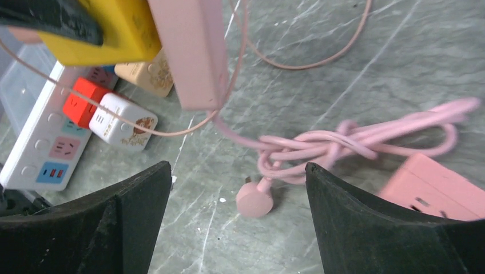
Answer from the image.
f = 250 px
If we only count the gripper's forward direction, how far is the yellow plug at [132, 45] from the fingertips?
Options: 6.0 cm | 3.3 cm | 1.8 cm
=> 3.3 cm
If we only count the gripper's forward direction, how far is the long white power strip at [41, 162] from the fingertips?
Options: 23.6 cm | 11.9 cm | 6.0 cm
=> 11.9 cm
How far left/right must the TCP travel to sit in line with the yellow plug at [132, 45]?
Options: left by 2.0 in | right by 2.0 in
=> left by 2.0 in
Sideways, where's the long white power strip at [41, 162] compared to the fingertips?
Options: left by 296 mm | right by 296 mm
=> left by 296 mm
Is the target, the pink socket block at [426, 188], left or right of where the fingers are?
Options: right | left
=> right
